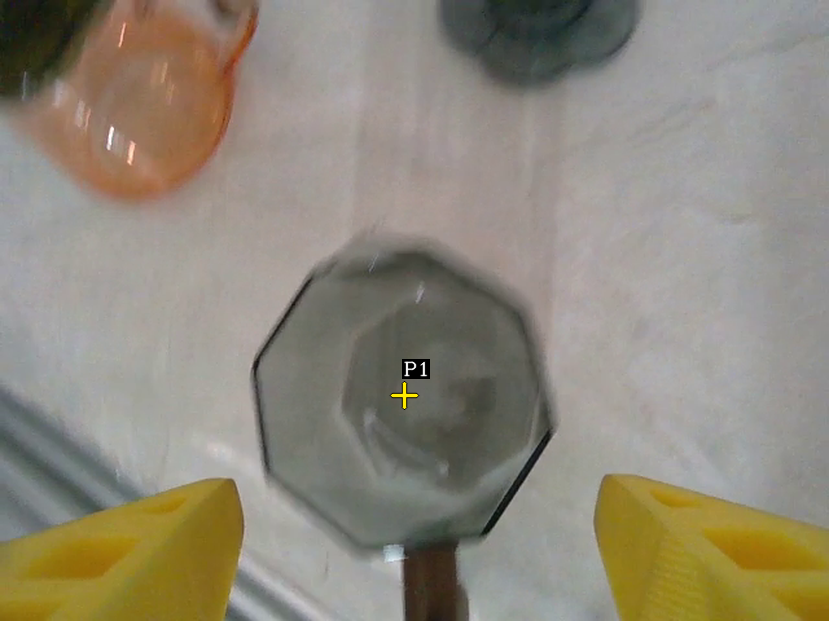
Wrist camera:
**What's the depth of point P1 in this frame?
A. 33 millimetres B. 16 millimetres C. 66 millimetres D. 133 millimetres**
D. 133 millimetres

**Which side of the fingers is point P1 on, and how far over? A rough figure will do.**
left 3 millimetres

